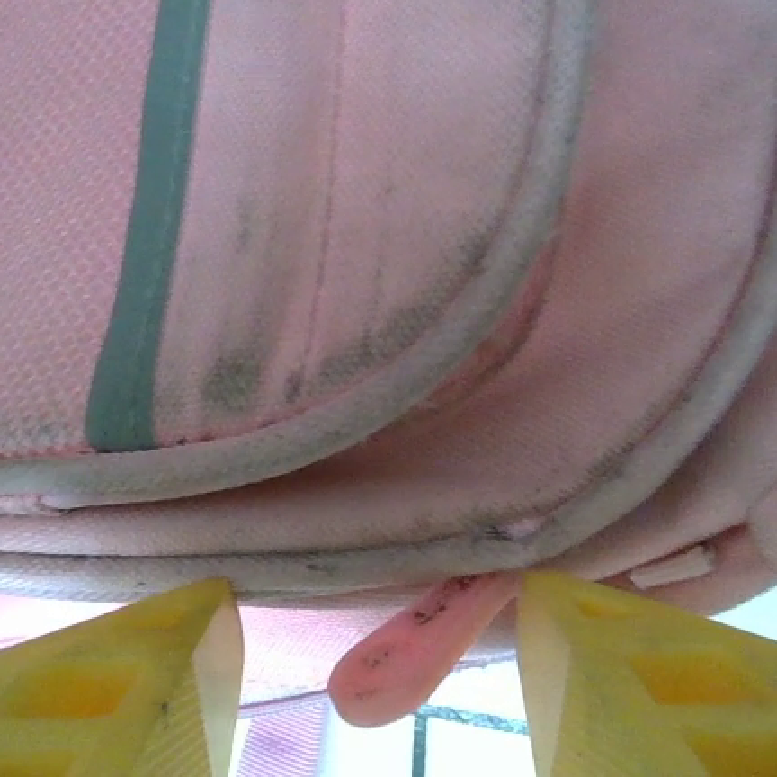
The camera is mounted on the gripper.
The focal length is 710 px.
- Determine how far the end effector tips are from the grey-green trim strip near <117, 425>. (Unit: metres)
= 0.042
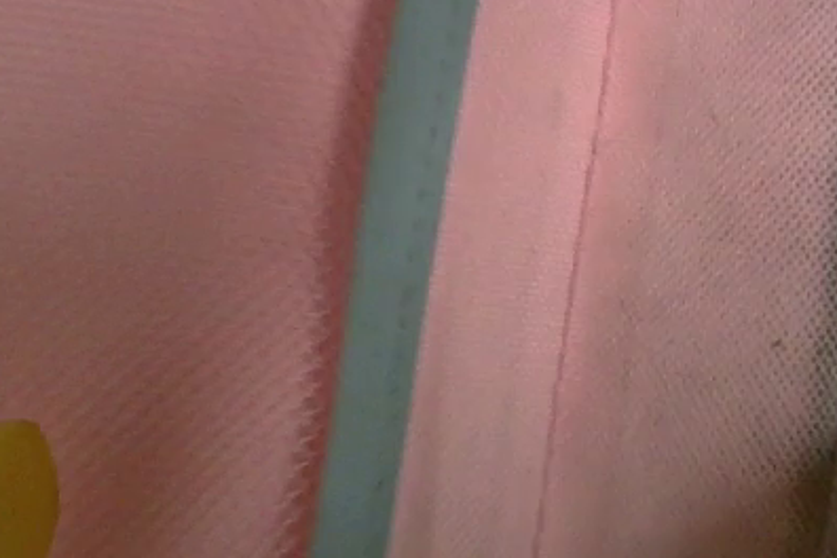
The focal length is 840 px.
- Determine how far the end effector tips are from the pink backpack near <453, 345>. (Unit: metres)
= 0.014
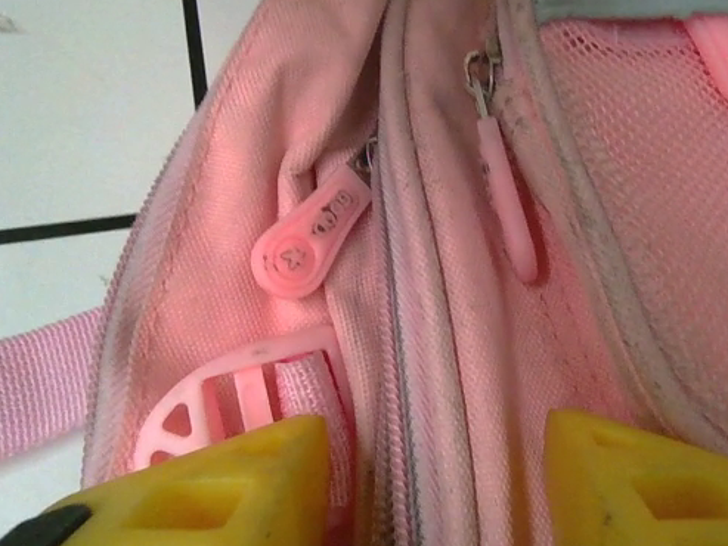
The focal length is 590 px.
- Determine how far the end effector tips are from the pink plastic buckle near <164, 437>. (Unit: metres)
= 0.041
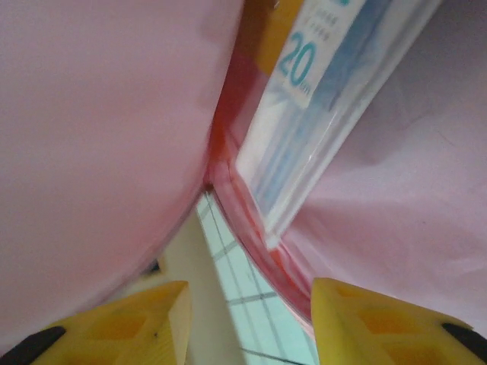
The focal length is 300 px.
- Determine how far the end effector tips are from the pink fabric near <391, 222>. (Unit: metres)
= 0.107
